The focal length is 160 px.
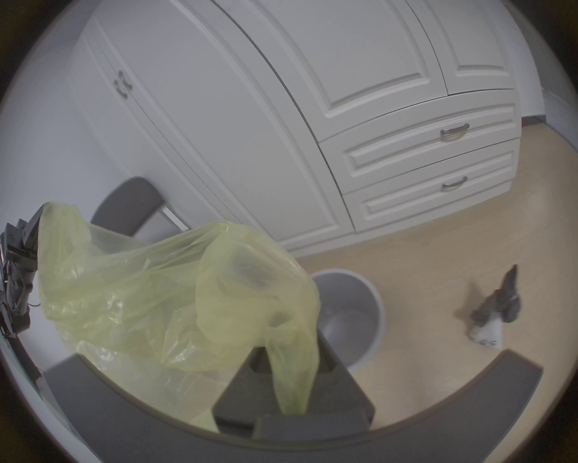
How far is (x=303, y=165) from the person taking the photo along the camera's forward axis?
0.429 meters

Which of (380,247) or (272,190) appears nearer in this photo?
(272,190)

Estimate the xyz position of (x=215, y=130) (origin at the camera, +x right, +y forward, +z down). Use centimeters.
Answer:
(-21.2, 37.4, -29.2)

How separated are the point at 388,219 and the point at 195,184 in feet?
2.385

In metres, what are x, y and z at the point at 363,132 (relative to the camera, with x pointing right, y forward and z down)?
(0.190, 0.334, -0.254)

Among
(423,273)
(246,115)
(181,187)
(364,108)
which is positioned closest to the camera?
(364,108)

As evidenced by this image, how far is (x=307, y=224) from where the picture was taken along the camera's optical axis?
0.589 meters

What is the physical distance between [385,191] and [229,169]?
0.504 metres

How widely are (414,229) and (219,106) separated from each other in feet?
2.564

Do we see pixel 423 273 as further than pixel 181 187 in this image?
No

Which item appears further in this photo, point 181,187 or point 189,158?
point 181,187

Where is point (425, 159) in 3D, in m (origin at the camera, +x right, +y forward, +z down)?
(0.398, 0.336, -0.210)

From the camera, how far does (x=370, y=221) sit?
534 millimetres

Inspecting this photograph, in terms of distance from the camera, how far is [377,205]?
1.570 feet

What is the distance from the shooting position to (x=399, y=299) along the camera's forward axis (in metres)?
0.401

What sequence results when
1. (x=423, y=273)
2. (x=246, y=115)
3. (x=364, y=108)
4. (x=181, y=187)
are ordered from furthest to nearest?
(x=181, y=187) > (x=423, y=273) > (x=246, y=115) > (x=364, y=108)

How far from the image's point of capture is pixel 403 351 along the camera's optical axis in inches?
11.74

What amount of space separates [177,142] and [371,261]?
80.8cm

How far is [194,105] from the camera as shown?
32.0 centimetres

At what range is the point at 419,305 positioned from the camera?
1.153 ft

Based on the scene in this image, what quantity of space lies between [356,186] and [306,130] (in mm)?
224

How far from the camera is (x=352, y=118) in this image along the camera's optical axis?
31.4 centimetres

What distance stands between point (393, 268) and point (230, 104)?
28.04 inches
